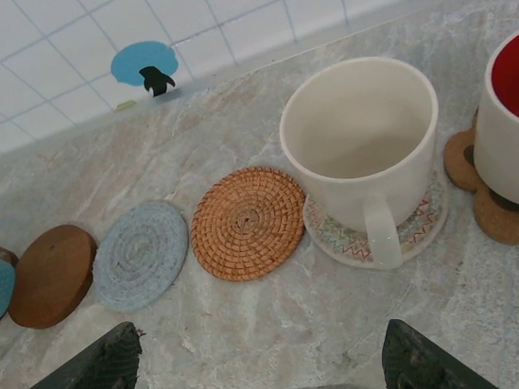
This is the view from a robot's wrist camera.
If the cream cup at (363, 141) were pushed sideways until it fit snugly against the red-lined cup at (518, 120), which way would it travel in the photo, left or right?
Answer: right
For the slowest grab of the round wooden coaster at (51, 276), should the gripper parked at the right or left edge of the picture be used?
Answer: right
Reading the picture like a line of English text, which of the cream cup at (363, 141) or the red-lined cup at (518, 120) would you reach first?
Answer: the cream cup
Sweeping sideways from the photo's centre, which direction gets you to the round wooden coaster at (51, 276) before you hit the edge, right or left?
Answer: left
